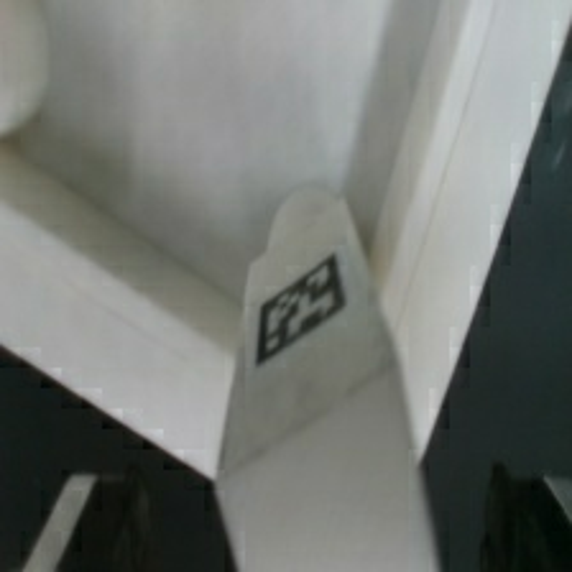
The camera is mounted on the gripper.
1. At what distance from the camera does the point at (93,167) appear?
14.1 cm
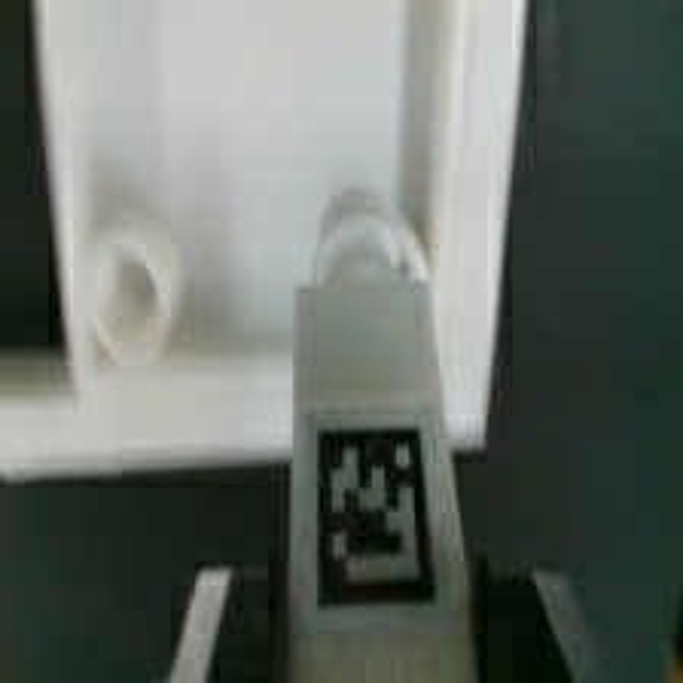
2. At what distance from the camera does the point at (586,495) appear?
27.7 cm
